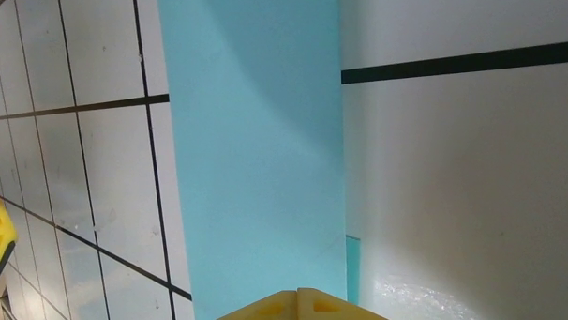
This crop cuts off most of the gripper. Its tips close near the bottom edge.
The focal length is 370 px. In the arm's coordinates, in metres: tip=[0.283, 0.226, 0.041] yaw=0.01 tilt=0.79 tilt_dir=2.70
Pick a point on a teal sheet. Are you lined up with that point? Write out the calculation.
Teal sheet: pixel (249, 10)
Going straight down, the gripper lands at: (360, 272)
Offset right in the picture ≈ -0.041 m
Offset up in the picture ≈ 0.084 m
Picture right, in the arm's axes = (cos(yaw), sin(yaw)) = (cos(0.01), sin(0.01)) = (1.000, 0.010)
Picture up, in the arm's axes = (-sin(yaw), cos(yaw)) = (-0.010, 1.000)
Move = offset right × picture right + offset up × picture up = -0.041 × (1.000, 0.010) + 0.084 × (-0.010, 1.000) = (-0.042, 0.084) m
Goal = tip + move = (0.283, 0.226) + (-0.042, 0.084) = (0.241, 0.310) m
Distance to move = √((-0.042)² + 0.084²) = 0.094 m
Lined up (within 0.02 m)? 0.094 ≥ 0.02, so no
